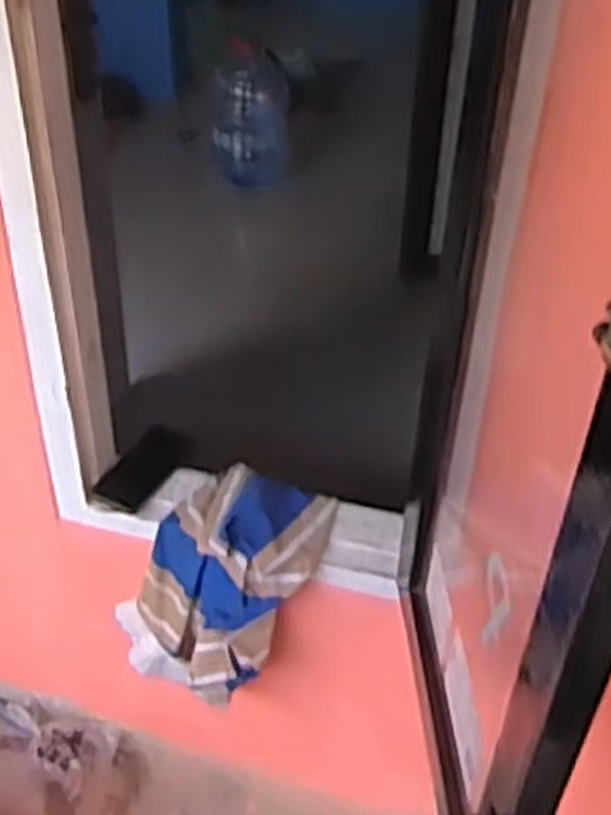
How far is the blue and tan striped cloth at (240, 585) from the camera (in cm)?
138.0
